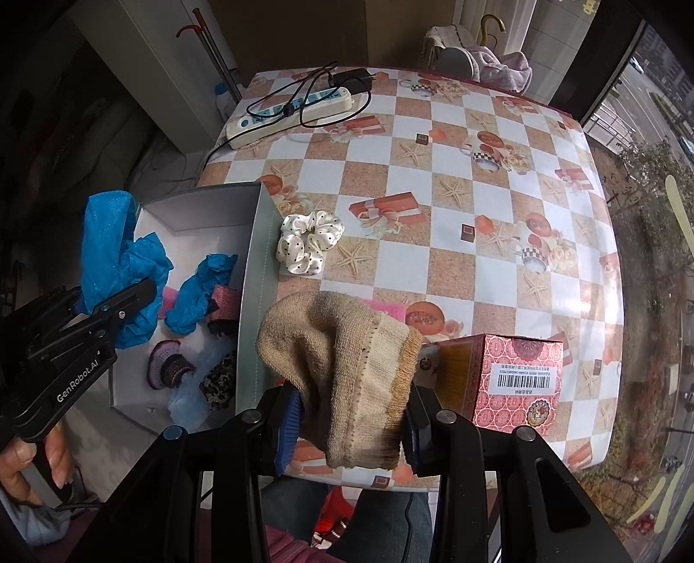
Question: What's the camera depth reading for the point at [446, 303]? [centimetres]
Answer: 32.2 cm.

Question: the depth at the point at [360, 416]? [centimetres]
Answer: 8.0 cm.

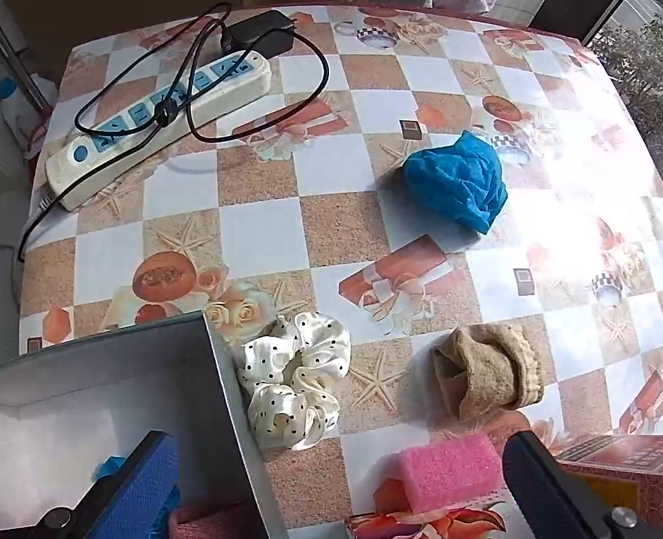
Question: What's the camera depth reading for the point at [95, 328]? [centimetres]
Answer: 26.3 cm.

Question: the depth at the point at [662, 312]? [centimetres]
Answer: 33.3 cm.

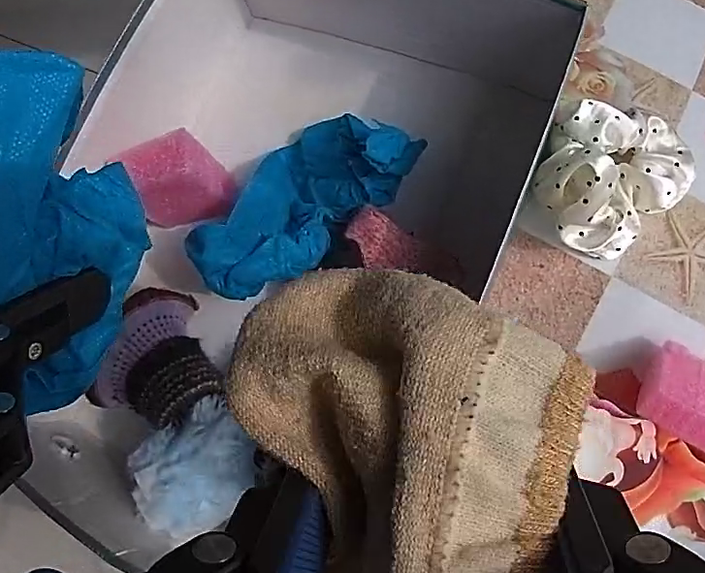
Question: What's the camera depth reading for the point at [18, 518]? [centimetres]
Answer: 98.2 cm.

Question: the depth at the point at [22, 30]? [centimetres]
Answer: 114.4 cm.

